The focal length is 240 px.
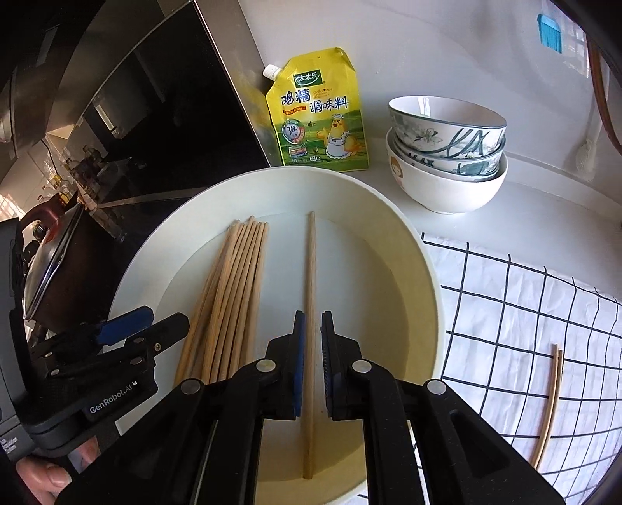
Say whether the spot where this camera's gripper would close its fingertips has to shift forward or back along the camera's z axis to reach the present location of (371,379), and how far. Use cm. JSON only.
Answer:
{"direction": "back", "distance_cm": 5.8}

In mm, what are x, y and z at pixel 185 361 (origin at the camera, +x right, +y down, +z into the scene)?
(-117, 89, 184)

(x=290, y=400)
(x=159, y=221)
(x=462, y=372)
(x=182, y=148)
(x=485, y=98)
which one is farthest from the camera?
(x=159, y=221)

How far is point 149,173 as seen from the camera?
38.6cm

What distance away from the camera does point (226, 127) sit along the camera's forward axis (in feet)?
0.840

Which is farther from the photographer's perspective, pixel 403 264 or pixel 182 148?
pixel 182 148

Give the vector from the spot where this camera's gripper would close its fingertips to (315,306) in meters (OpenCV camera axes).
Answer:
(0.001, -0.002, 0.065)

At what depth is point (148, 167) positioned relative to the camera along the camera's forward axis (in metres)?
0.370

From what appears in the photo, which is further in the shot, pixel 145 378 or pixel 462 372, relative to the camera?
pixel 462 372

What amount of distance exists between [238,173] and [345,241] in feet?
0.689

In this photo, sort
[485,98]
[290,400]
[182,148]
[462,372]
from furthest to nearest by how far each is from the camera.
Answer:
[182,148] > [485,98] > [462,372] > [290,400]

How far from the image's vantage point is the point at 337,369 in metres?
0.080

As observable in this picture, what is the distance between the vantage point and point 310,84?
0.243m

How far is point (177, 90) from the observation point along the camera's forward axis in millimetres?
210

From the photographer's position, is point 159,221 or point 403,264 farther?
point 159,221

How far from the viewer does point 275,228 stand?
0.823 ft

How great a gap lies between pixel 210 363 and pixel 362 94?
0.343 meters

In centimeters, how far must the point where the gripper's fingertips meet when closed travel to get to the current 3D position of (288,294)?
8.1

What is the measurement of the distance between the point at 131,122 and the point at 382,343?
1.633ft

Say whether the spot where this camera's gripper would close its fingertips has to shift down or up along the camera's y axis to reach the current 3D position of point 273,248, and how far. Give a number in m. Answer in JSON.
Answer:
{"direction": "up", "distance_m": 0.054}

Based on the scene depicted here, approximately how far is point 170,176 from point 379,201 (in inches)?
15.56

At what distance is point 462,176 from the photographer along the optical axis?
6.50 inches

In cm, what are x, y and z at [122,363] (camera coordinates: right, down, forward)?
(-9.3, 4.8, 8.2)

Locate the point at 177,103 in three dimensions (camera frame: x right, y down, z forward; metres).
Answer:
(-0.181, -0.218, 0.228)

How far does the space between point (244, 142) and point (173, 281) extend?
197 millimetres

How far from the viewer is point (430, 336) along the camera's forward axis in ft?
0.384
